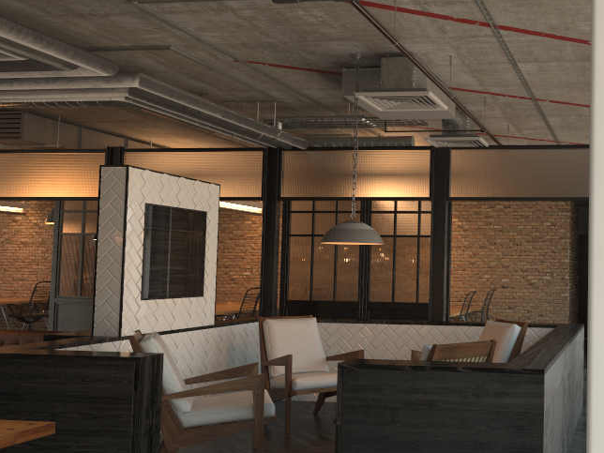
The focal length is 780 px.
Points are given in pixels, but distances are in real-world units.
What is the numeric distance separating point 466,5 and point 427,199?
3.76m

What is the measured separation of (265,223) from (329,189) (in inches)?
33.2

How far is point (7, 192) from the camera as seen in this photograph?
35.3 feet

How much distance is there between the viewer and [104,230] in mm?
6529

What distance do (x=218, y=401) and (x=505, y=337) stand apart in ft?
7.95

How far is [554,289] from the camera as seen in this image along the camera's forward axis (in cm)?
1255

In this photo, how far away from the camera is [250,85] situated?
794 cm

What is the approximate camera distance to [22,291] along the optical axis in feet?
54.3

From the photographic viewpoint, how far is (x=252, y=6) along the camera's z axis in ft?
18.1

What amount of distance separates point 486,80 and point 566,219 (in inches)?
248

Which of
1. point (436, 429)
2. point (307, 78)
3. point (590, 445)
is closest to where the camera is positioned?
point (590, 445)

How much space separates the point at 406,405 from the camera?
431 centimetres

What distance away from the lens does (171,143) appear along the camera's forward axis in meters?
12.1

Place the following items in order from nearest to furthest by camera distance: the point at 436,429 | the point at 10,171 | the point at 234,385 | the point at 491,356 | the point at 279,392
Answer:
the point at 436,429
the point at 491,356
the point at 234,385
the point at 279,392
the point at 10,171

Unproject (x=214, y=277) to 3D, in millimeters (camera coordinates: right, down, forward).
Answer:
(-748, 462, 7633)

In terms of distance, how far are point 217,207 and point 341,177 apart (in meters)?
1.88

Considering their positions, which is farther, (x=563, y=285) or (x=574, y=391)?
(x=563, y=285)

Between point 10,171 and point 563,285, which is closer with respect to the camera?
point 10,171

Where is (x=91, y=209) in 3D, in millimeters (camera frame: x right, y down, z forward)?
(-2665, -226, 11570)

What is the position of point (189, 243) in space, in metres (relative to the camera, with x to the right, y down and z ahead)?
(-0.91, 0.15, 7.27)

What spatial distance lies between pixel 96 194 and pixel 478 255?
606 cm

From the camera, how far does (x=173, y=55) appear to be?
7.03 meters

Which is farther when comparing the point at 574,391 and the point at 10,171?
the point at 10,171
